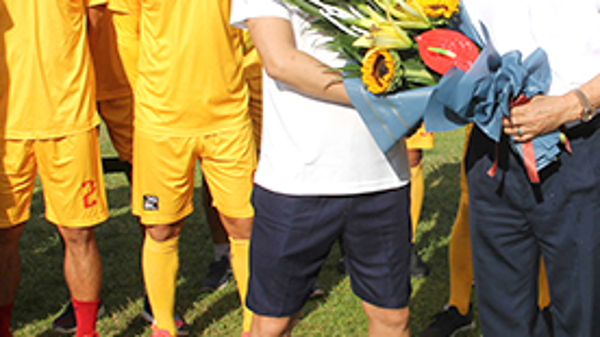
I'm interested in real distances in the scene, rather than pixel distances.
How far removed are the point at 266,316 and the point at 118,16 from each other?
2.18 meters

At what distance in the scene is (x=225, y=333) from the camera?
17.6 feet

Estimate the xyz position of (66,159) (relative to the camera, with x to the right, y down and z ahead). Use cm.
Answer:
(-110, -5, 484)

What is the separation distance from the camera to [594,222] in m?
3.33

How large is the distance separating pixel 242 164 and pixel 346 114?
158cm

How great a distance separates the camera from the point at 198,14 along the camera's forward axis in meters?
4.79

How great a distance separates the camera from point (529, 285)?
3.52 metres

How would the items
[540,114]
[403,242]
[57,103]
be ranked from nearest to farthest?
[540,114] < [403,242] < [57,103]

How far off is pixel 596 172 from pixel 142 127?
98.3 inches

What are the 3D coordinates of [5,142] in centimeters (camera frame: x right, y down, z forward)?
(-137, -13, 481)

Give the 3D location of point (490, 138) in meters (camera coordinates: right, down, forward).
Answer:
(0.67, -0.11, 3.31)

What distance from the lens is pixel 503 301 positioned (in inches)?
139

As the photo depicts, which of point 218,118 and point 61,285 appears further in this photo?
point 61,285

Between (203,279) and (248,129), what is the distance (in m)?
1.62

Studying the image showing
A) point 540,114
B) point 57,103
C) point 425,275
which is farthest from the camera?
point 425,275

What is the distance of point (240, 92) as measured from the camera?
492cm

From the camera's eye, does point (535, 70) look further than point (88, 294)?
No

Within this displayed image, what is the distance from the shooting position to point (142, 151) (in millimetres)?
4954

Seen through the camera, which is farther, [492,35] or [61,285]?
[61,285]

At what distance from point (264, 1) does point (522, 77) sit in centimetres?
95

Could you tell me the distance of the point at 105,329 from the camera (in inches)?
218

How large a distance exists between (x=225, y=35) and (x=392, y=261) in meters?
1.77

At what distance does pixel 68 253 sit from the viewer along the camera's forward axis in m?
5.03
